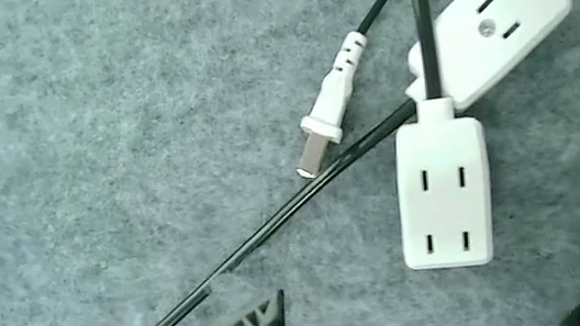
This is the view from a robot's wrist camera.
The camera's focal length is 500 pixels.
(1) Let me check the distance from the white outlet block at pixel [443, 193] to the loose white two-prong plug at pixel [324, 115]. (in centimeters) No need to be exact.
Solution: 5
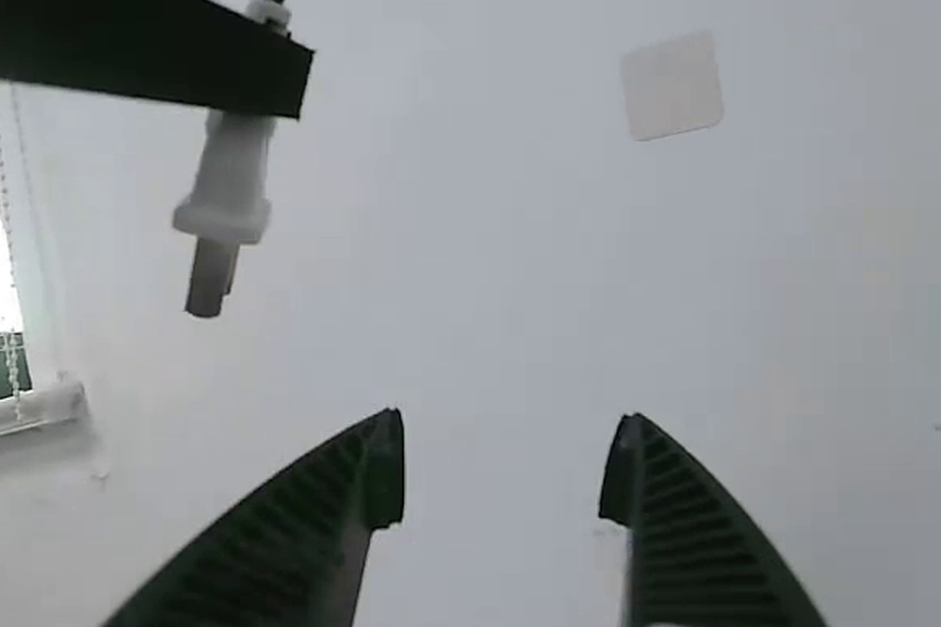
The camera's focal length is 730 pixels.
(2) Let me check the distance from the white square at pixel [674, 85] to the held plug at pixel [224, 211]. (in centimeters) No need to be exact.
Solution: 37
